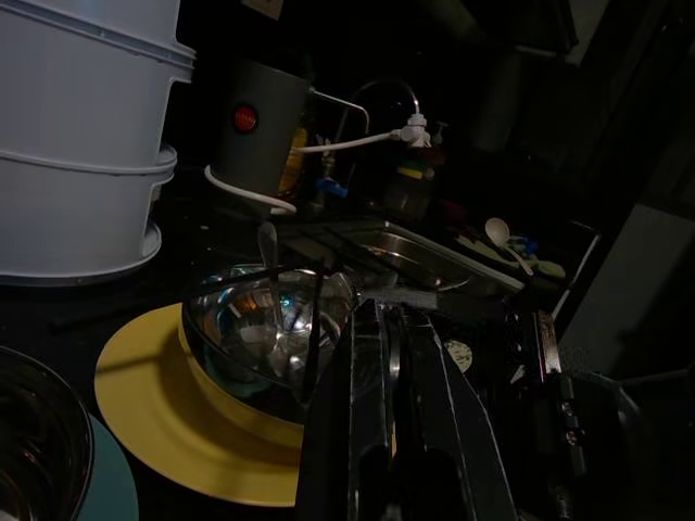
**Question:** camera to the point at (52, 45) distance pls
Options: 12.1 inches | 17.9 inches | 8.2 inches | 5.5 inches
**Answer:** 12.1 inches

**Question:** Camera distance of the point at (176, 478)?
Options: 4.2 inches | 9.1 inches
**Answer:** 9.1 inches

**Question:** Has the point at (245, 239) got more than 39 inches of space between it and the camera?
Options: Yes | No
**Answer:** No

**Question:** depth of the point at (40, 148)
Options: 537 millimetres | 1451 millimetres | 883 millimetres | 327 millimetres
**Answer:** 327 millimetres

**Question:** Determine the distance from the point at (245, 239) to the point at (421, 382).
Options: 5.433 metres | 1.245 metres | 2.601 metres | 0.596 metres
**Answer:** 0.596 metres

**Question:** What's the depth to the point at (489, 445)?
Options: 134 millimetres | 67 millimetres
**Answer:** 67 millimetres

